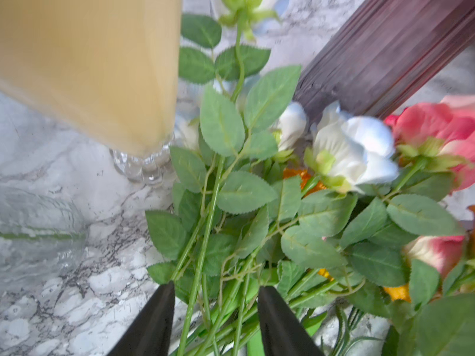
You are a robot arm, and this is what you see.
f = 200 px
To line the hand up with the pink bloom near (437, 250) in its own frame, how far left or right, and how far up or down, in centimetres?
right: 18.6 centimetres / down: 3.5 centimetres
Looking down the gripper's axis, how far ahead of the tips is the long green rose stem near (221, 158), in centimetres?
9.3 centimetres
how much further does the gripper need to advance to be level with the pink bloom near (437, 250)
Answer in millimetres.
62 millimetres
